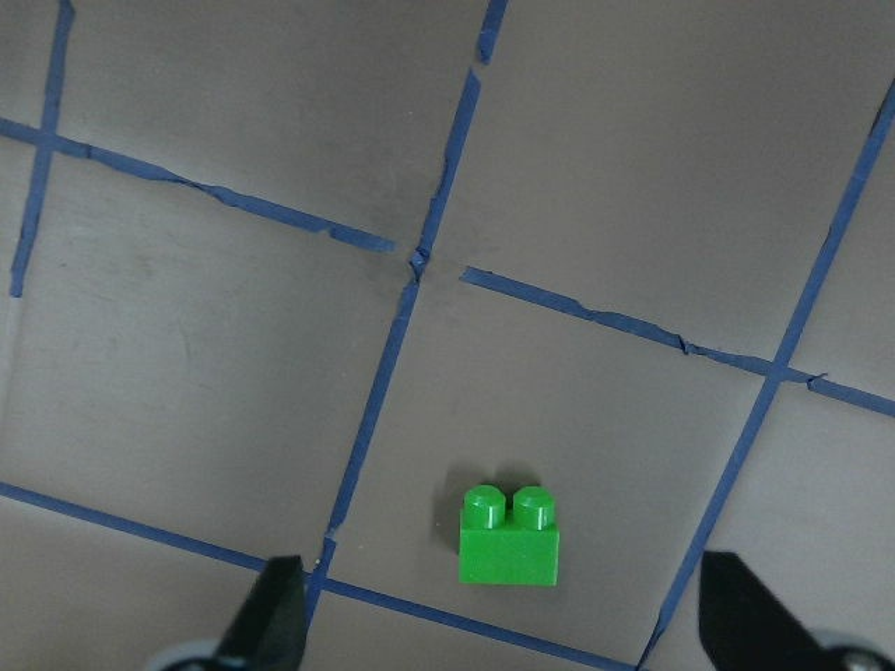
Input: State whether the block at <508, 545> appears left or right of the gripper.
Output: right
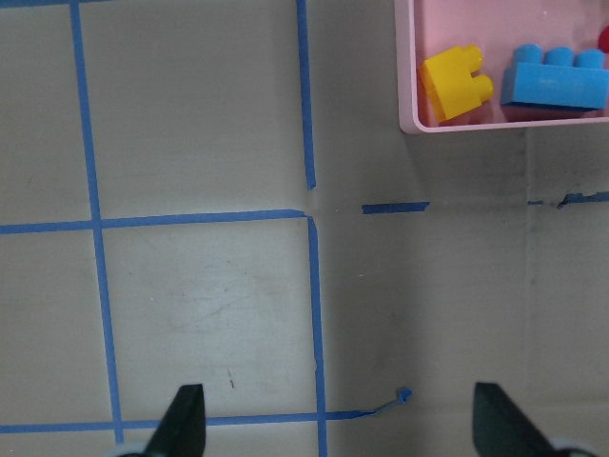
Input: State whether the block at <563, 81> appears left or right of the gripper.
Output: right
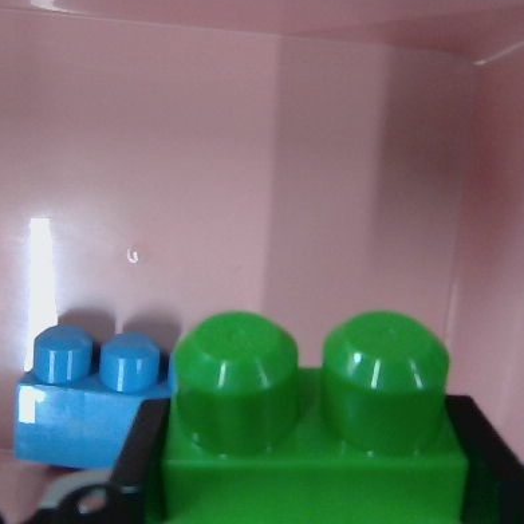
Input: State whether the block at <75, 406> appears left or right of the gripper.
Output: left
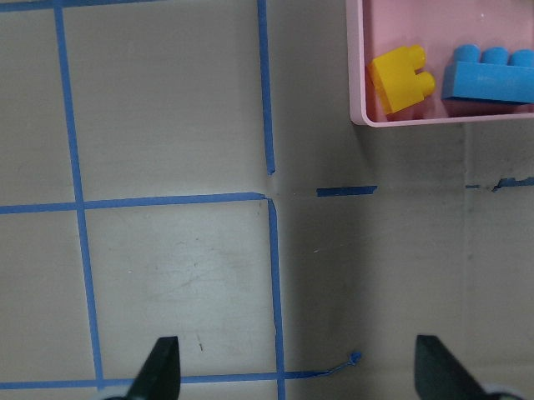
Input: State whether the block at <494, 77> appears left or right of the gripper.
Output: right
